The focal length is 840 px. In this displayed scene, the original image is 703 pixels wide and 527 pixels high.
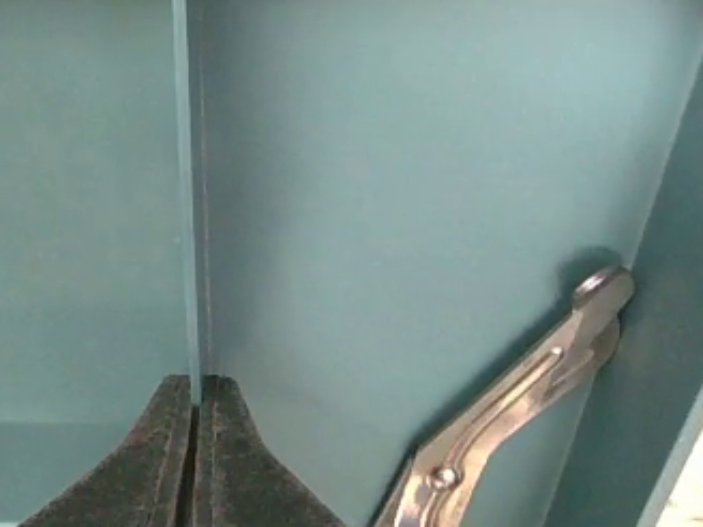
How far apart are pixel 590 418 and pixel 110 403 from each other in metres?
0.095

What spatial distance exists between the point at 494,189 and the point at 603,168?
0.059 feet

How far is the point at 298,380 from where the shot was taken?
165 millimetres

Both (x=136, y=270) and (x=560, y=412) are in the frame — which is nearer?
(x=136, y=270)

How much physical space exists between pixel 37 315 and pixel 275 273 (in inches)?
1.79

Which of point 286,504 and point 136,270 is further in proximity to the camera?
point 136,270

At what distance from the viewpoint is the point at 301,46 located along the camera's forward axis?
0.444 feet

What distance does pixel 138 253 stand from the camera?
0.148 m

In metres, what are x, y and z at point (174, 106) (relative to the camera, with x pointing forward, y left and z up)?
(0.137, 0.029, 0.026)

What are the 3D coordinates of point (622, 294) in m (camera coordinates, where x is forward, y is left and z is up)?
(0.156, -0.047, -0.006)

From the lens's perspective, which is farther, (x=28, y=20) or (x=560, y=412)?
(x=560, y=412)

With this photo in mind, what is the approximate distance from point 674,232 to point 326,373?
66 millimetres

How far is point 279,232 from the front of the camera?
5.91 inches

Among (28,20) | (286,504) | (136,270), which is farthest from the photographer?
(136,270)

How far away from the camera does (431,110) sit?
14.2 centimetres

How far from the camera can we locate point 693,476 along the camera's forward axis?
0.216m

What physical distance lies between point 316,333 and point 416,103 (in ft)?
0.155

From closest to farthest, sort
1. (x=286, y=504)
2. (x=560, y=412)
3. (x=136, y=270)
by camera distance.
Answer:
(x=286, y=504), (x=136, y=270), (x=560, y=412)

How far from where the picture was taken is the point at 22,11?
0.127 meters

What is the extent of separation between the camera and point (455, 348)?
0.540ft

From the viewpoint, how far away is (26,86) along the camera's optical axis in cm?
13.2

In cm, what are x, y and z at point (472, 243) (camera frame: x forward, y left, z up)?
(15.4, -2.1, 0.4)
